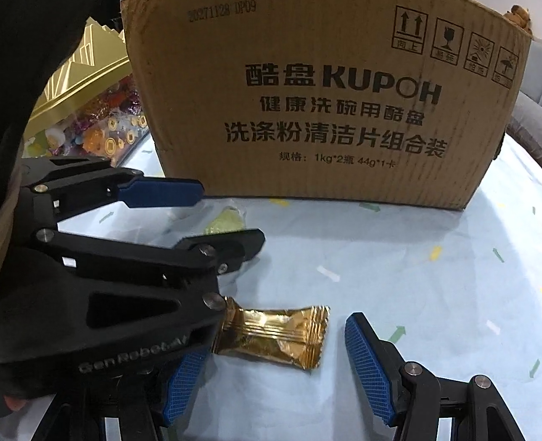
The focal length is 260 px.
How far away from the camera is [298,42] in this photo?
0.349ft

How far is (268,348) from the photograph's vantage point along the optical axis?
0.104 meters

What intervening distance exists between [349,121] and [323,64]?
0.119 ft

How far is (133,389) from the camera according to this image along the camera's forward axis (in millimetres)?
59

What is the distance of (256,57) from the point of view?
11.4 centimetres

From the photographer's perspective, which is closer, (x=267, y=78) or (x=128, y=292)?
(x=128, y=292)

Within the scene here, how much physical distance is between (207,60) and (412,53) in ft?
0.347

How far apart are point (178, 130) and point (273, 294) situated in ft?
0.370

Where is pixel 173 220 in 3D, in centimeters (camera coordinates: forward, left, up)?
(17.1, 6.8, 0.1)

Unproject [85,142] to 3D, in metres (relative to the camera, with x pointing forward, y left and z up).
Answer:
(0.193, 0.175, 0.078)

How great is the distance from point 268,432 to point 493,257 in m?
0.179

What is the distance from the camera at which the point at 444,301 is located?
0.379ft

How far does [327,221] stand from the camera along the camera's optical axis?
0.530ft

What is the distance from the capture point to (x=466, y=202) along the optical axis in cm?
16.2

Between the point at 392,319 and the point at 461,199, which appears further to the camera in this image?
the point at 461,199

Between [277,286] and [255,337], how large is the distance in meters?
0.032

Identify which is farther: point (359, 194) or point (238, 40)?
point (359, 194)

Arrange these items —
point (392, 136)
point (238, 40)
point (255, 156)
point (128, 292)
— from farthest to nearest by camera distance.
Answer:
point (255, 156) > point (392, 136) > point (238, 40) > point (128, 292)

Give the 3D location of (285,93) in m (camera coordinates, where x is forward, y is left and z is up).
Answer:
(0.127, -0.007, 0.068)

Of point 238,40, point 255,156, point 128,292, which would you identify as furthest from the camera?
point 255,156

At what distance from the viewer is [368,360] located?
3.14 inches

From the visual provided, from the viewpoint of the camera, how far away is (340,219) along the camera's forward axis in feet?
0.530

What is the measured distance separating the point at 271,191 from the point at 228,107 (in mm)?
65
